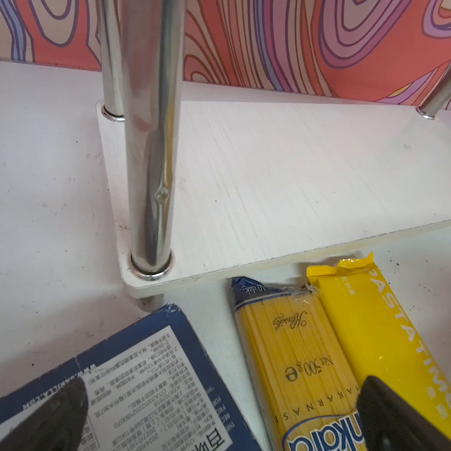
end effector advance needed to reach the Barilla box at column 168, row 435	16 mm
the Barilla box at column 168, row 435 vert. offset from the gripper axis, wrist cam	51 mm down
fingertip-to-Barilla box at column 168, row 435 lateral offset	25 mm to the left
